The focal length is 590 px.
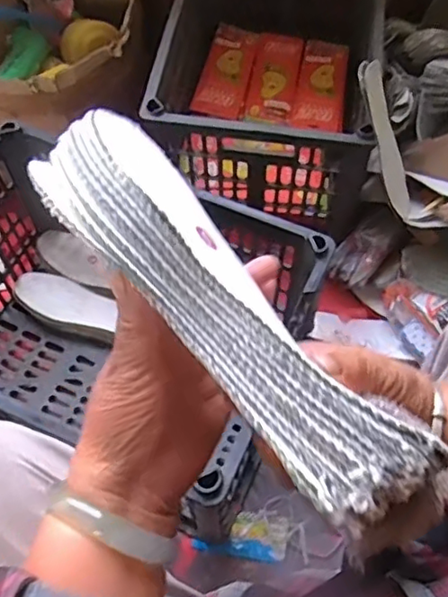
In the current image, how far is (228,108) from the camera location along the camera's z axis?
3.671 ft

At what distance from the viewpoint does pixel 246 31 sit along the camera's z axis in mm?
1217

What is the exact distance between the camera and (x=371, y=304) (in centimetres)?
95.5

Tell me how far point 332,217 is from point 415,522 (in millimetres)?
806

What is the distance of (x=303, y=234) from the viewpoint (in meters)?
0.726

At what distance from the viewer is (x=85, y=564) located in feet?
0.918

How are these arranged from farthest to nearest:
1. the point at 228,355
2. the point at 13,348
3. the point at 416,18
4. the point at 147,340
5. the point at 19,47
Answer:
1. the point at 416,18
2. the point at 19,47
3. the point at 13,348
4. the point at 147,340
5. the point at 228,355

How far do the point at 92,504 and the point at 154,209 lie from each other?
14.7cm

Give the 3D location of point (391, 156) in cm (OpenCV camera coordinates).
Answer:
(24.3, -20.5, 84.0)

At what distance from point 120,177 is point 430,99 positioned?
2.713ft

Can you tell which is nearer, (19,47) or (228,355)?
(228,355)

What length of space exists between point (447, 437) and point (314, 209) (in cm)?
71.6

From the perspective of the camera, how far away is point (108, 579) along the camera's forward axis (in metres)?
0.281

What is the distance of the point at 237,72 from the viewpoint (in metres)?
1.168

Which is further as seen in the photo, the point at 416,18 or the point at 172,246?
the point at 416,18

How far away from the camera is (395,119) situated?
0.940 metres

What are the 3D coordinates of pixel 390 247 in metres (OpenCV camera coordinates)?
(0.272, -0.083, 0.948)

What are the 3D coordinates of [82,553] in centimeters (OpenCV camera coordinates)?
(-6.6, 11.9, 28.2)

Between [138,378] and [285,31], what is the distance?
1116mm

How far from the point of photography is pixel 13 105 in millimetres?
920

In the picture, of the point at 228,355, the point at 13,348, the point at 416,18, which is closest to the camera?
the point at 228,355

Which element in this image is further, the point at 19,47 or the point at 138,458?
the point at 19,47

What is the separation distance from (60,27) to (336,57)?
56.5 centimetres
